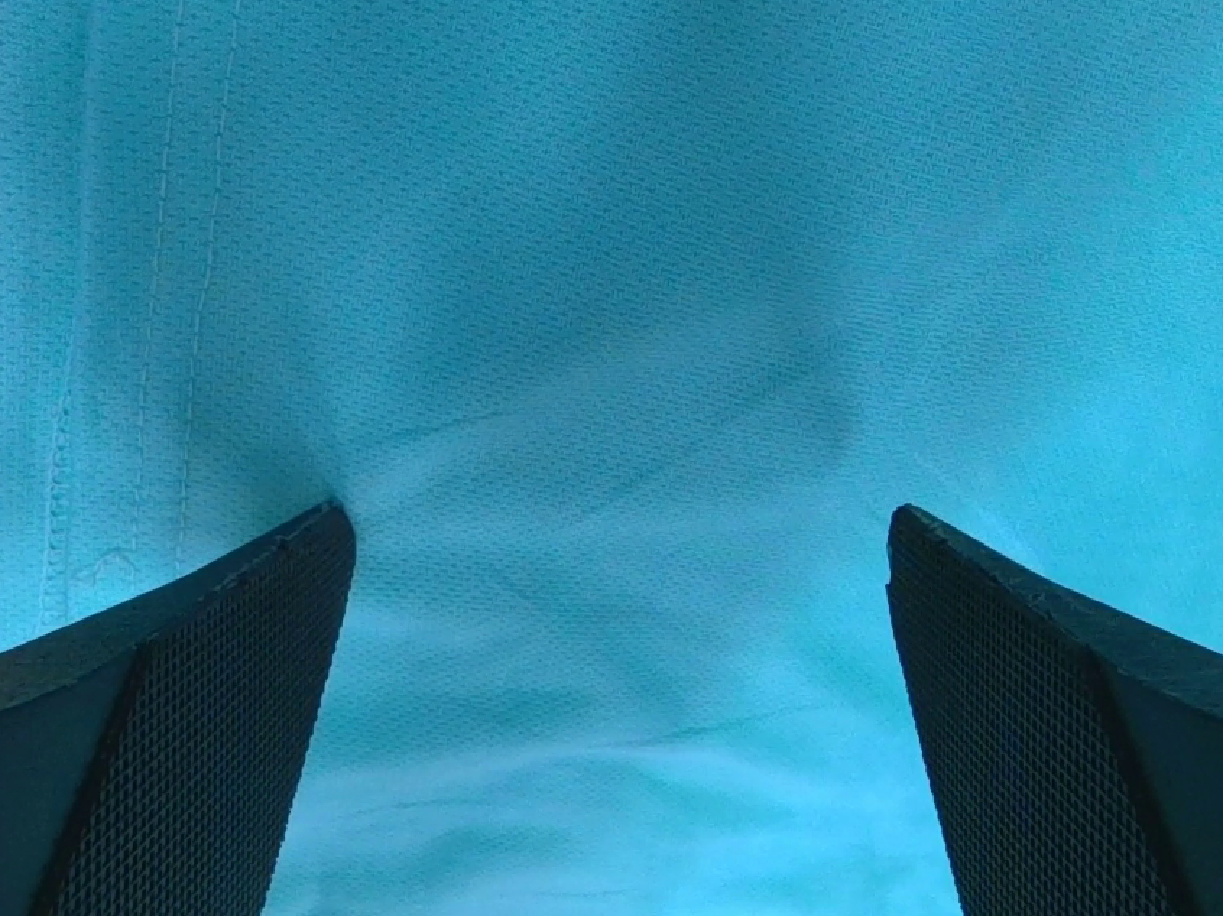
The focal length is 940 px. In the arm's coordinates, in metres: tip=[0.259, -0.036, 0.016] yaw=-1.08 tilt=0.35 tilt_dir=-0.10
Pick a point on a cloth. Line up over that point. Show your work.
Cloth: pixel (636, 220)
Going straight down, the gripper lands at: (602, 479)
Error right in the picture ≈ 0.005 m
Error up in the picture ≈ 0.047 m
Picture right, in the arm's axes = (cos(yaw), sin(yaw)) = (cos(-1.08), sin(-1.08)) = (0.471, -0.882)
Picture up, in the arm's axes = (-sin(yaw), cos(yaw)) = (0.882, 0.471)
Move = error right * picture right + error up * picture up = 0.005 * (0.471, -0.882) + 0.047 * (0.882, 0.471) = (0.044, 0.018) m
Target = tip + move = (0.259, -0.036) + (0.044, 0.018) = (0.303, -0.018) m
Length of the move = sqrt(0.044^2 + 0.018^2) = 0.048 m
Already lined up (within 0.02 m)? 0.048 >= 0.02, so no
